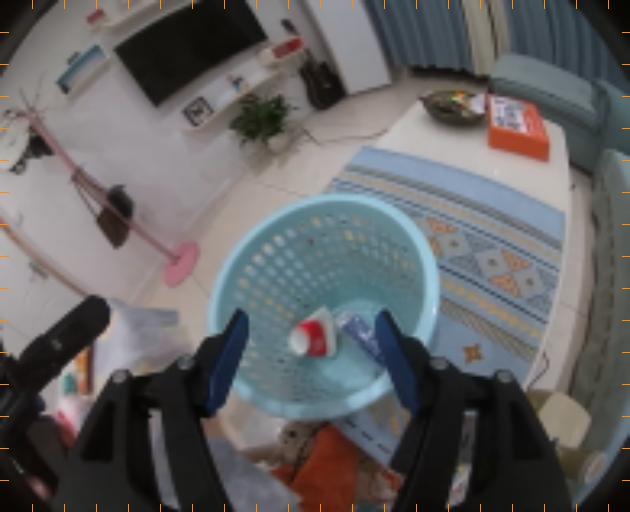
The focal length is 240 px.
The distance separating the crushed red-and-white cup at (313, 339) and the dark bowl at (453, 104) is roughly 88cm.
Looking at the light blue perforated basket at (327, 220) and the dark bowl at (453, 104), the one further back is the dark bowl.
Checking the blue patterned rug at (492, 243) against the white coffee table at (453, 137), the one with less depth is the blue patterned rug.
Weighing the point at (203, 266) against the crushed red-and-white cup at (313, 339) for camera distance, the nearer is the crushed red-and-white cup at (313, 339).
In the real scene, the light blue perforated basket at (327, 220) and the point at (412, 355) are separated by 27cm, point to point.
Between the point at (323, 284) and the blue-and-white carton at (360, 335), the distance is 11cm.
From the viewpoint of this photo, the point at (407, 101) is 160cm away.
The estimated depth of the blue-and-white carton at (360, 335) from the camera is 38cm.
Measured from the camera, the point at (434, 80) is 169cm away.
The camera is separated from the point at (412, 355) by 8cm.
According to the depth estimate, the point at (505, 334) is 32cm from the camera.
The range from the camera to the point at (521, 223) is 40cm.
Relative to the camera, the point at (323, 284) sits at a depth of 43cm.
